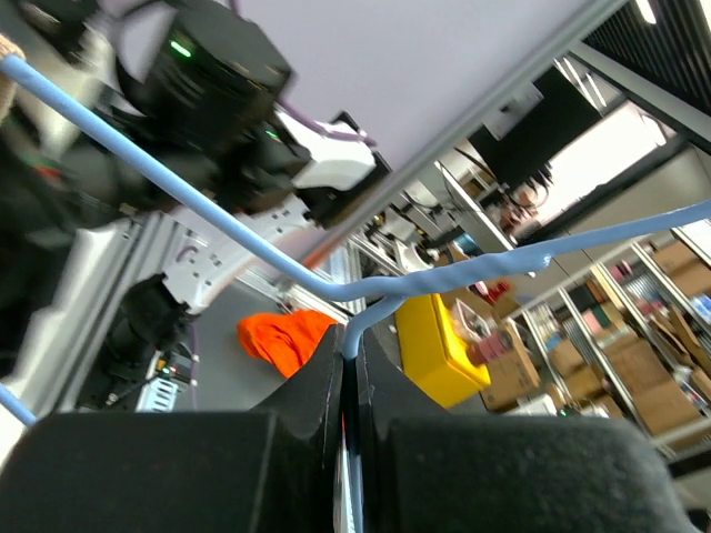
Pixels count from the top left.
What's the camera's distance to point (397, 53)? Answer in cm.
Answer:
It's about 66.3 cm away.
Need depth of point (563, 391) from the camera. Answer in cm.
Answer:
346.4 cm from the camera.
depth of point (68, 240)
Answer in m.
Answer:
About 0.173 m.
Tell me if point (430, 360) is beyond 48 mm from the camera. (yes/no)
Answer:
yes
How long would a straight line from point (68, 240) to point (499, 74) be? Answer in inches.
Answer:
The distance is about 27.5 in.
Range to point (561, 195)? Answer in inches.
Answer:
177.0 in.
